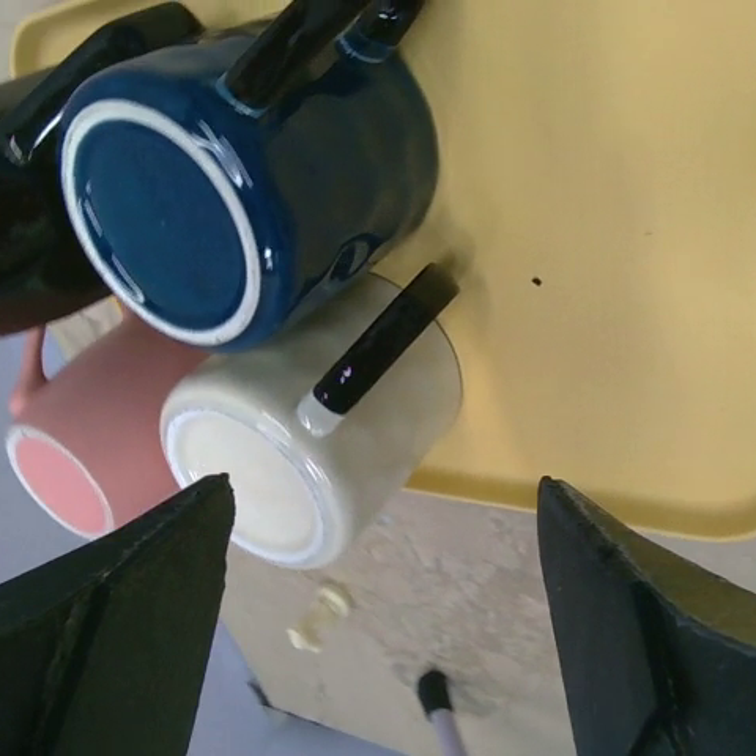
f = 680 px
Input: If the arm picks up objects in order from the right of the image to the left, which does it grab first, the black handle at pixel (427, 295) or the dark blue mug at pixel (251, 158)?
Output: the black handle
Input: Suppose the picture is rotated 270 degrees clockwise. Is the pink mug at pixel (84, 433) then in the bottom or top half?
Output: bottom
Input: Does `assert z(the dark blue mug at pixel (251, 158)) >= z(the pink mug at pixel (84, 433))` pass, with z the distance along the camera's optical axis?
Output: no
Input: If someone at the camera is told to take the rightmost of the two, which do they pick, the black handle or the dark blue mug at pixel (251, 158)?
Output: the black handle
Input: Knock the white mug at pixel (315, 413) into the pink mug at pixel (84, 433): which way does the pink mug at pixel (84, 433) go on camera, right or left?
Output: left
